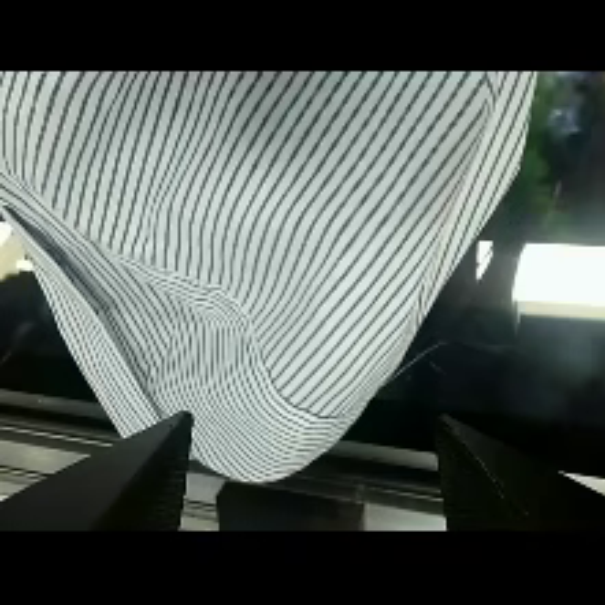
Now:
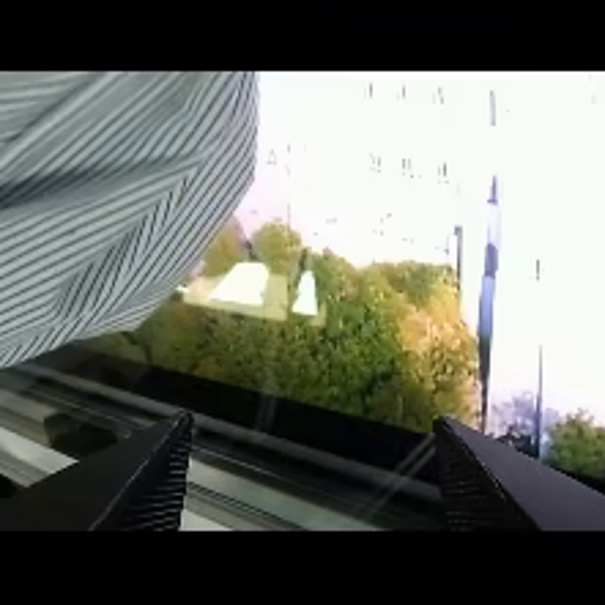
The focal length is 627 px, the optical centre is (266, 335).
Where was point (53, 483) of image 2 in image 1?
on the gripper
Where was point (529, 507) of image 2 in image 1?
on the gripper
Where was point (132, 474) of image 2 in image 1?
on the gripper
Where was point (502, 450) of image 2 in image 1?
on the gripper
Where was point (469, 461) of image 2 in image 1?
on the gripper
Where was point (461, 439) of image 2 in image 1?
on the gripper
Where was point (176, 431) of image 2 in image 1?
on the gripper
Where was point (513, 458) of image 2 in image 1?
on the gripper
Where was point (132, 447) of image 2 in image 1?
on the gripper
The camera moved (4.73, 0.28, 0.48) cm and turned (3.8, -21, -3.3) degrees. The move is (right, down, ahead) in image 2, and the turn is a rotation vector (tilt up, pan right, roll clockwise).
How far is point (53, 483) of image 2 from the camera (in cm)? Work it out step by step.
Same point in image 1: it moves with the camera, so can't triangulate
Estimated depth: about 11.8 cm
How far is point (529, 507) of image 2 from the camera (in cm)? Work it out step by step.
Same point in image 1: it moves with the camera, so can't triangulate
Estimated depth: about 11.6 cm
